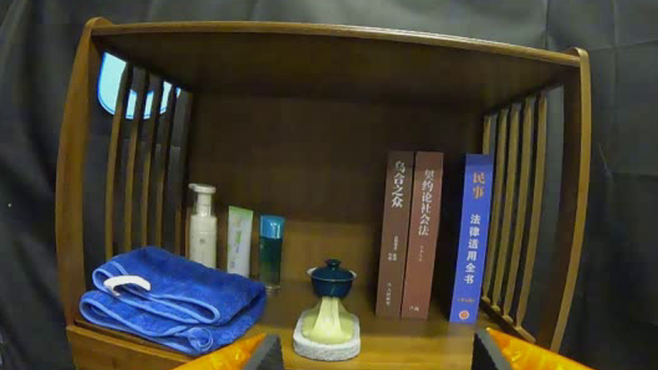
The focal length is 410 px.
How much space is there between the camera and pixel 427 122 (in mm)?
706

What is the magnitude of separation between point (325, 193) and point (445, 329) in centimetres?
34.5

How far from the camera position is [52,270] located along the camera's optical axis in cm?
107.8

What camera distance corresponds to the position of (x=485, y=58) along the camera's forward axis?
380 mm

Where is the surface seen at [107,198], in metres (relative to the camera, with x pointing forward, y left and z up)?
(0.478, 0.291, -0.022)

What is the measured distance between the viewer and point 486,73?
1.419ft

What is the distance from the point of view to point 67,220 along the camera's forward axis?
1.257 feet

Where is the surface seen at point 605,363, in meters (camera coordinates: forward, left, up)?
(0.733, -0.650, -0.517)

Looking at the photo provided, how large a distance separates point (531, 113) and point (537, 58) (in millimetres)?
152

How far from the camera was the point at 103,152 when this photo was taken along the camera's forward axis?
40.92 inches

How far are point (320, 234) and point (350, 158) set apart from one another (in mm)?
165

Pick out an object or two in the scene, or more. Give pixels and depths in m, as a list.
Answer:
- countertop [421, 351]: 0.431 m
- wooden cabinet [321, 227]: 0.728 m
- folded blue towel [172, 299]: 0.421 m

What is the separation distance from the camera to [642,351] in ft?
2.094

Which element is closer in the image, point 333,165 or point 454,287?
point 454,287

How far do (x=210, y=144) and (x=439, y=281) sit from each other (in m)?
0.490

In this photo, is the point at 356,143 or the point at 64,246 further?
the point at 356,143

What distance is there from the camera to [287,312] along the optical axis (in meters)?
0.556

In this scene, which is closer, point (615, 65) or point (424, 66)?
point (424, 66)
